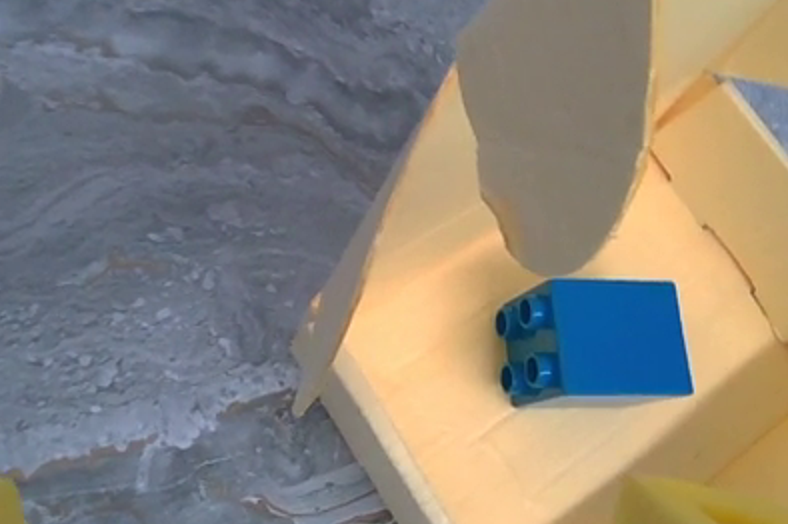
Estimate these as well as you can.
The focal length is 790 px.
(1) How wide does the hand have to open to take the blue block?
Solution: approximately 3.1 centimetres
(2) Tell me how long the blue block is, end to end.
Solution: approximately 4.7 centimetres
